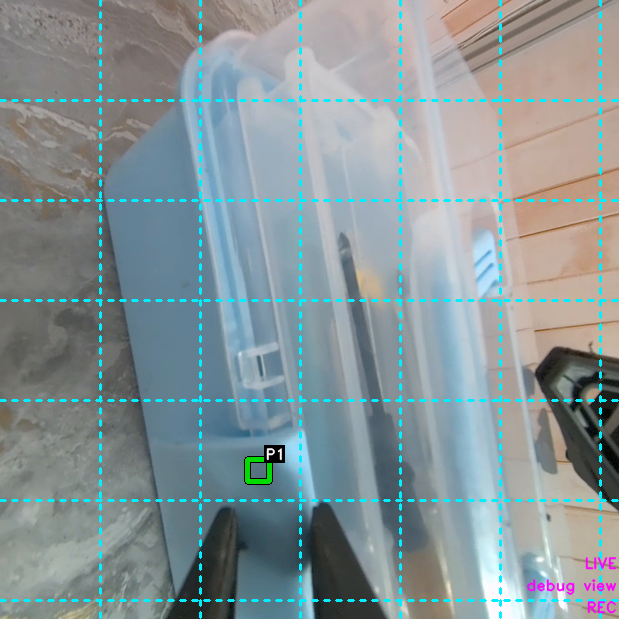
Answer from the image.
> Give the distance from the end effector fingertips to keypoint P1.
0.5 inches
